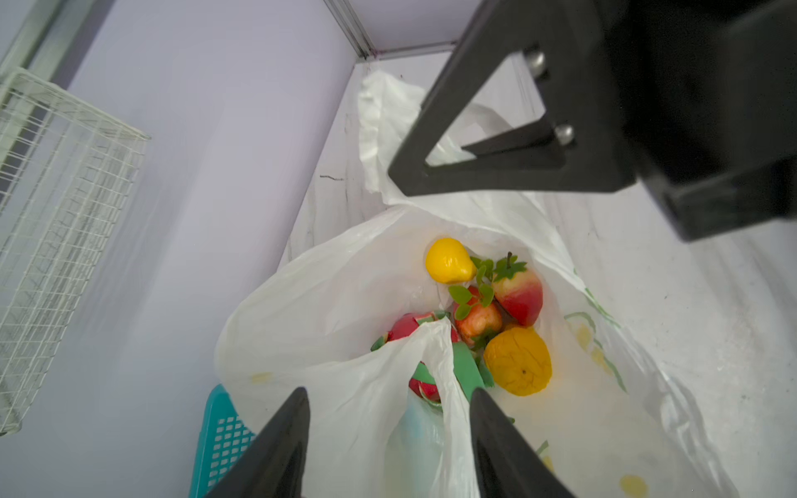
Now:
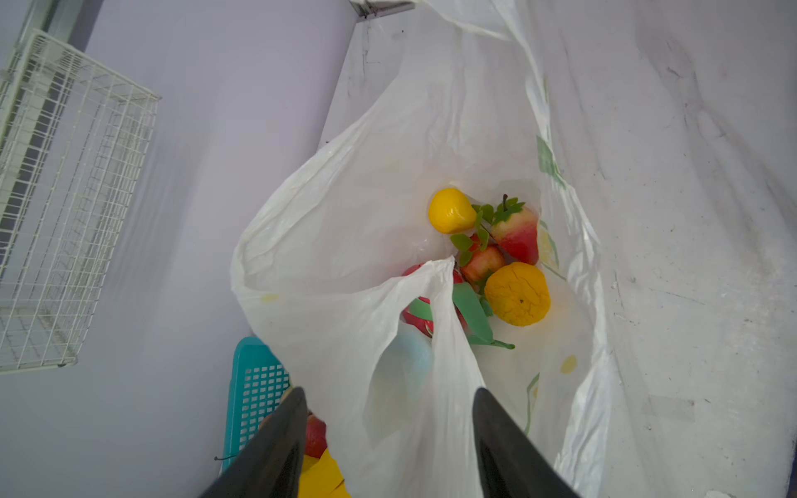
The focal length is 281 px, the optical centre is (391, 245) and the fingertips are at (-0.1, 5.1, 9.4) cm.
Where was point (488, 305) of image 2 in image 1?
[489, 373]
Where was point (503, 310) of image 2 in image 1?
[505, 380]
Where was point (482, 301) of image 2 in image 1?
[480, 367]
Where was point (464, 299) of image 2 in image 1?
[463, 368]
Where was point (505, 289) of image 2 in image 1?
[507, 359]
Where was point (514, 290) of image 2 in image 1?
[516, 361]
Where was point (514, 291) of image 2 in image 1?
[517, 362]
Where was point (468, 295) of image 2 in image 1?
[467, 361]
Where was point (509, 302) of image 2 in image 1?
[512, 373]
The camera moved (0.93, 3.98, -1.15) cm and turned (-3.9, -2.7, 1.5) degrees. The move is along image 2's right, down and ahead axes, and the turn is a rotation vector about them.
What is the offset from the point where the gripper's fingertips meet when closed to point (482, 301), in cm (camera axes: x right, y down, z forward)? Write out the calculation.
In image 1: (480, 367)
Lens distortion: small, but non-square pixels can throw off triangulation
Depth by eye: about 30.7 cm
Right of the camera: about 10.0 cm
Down from the camera: about 5.8 cm
Offset = (right, down, depth) - fingertips = (10.0, 5.8, 30.7) - (-0.1, 5.1, 9.4) = (10.1, 0.7, 21.3) cm
Would closing now pinch that exact spot? no
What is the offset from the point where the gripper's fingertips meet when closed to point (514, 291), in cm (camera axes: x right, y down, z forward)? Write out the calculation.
In image 1: (517, 362)
Lens distortion: small, but non-square pixels can throw off triangulation
Depth by eye: about 29.2 cm
Right of the camera: about 12.9 cm
Down from the camera: about 4.5 cm
Offset = (right, down, depth) - fingertips = (12.9, 4.5, 29.2) - (-0.1, 5.1, 9.4) = (13.0, -0.6, 19.8) cm
Would closing now pinch that exact spot? no
